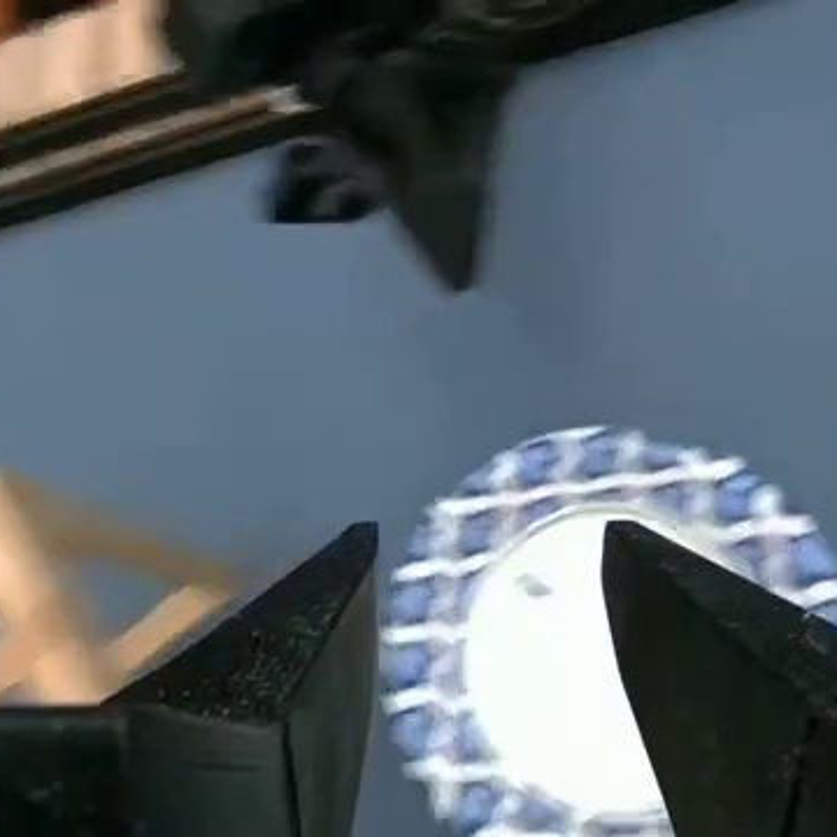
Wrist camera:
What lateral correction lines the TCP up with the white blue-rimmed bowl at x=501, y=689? Right by 24 millimetres
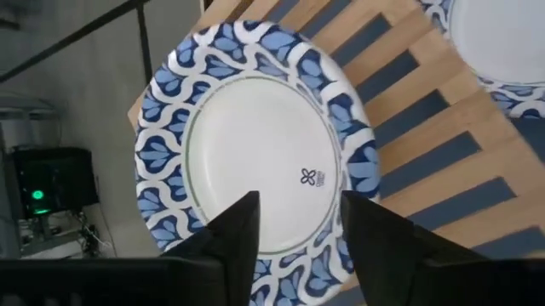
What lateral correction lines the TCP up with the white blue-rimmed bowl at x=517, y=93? Right by 196 millimetres
